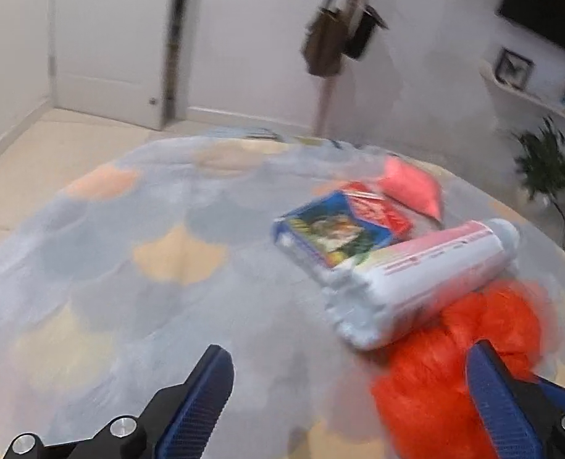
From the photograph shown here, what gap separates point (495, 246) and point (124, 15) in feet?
5.939

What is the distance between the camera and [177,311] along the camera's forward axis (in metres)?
0.206

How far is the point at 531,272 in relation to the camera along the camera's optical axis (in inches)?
11.50

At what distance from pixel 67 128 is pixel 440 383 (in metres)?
2.063

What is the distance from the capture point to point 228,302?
0.716 ft

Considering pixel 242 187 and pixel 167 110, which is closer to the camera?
pixel 242 187

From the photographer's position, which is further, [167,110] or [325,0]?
[167,110]

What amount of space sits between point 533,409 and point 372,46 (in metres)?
1.765

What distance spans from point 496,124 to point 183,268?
1.968 metres

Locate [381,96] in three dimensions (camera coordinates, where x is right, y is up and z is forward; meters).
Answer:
(0.459, 0.651, 1.712)

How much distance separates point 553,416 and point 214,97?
6.283ft

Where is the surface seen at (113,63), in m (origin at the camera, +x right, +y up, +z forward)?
(-0.862, 0.810, 1.617)

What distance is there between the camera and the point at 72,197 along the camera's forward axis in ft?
0.813

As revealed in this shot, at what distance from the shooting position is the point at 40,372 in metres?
0.160

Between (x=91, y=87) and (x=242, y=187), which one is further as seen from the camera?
(x=91, y=87)

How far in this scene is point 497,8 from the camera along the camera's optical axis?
128.3cm

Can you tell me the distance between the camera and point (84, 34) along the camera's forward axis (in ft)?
5.044

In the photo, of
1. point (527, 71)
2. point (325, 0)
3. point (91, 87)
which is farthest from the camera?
point (91, 87)

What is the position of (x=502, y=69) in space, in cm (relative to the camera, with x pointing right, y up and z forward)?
(102.3, 80.3, 149.8)

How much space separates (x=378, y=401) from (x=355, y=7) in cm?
141.0

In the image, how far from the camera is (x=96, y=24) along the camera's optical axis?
149.1 cm

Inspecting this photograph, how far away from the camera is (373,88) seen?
1.695 metres

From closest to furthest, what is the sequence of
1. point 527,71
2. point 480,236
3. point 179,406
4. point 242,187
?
point 179,406, point 480,236, point 242,187, point 527,71
